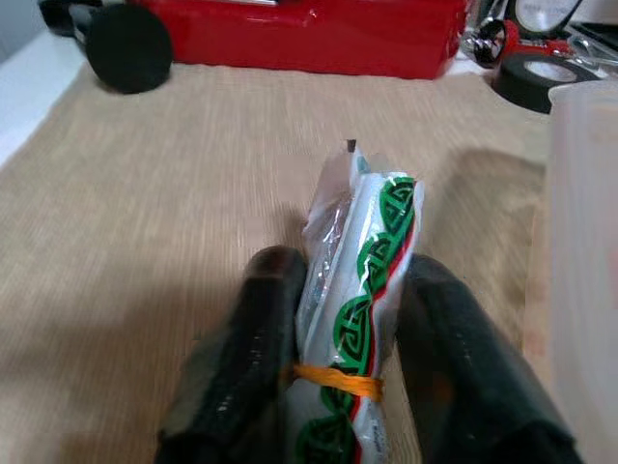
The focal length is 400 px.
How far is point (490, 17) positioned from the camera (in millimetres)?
380

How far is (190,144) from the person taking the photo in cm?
20.1

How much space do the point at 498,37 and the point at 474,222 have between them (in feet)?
0.81

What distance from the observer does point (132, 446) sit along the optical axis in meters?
0.10

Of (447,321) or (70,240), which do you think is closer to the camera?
(447,321)

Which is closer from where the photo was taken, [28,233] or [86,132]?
[28,233]

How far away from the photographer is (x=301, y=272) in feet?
0.30

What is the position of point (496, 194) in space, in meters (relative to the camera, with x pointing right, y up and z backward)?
(0.091, 0.018, -0.191)

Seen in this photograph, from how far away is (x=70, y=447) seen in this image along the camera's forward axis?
0.10 meters

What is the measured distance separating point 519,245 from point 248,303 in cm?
13.7

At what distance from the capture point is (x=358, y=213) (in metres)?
0.09

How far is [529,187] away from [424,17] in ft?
0.47

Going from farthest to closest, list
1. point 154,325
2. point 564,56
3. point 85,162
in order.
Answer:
point 564,56
point 85,162
point 154,325

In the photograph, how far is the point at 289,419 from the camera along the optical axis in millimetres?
69

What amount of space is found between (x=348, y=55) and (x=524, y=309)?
0.21 meters

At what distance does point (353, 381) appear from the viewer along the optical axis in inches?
2.75

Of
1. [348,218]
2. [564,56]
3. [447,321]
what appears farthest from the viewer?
[564,56]

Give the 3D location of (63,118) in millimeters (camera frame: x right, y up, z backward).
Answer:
(-131, 60, -208)

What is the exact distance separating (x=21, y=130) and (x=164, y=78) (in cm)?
8.4

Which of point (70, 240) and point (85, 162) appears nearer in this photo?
point (70, 240)

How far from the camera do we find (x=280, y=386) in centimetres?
6.2

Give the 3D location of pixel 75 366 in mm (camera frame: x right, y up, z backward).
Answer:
(-67, -38, -111)
